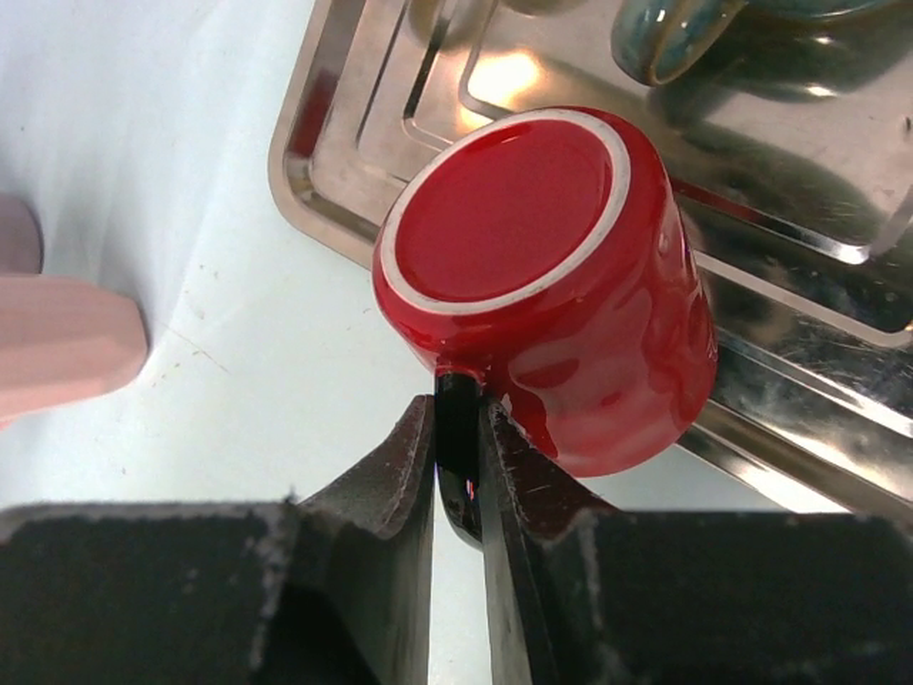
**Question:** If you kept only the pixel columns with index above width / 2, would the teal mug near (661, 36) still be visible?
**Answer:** yes

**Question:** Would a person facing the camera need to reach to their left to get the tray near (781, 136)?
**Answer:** yes

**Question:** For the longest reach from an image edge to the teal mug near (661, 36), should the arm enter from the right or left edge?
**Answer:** left

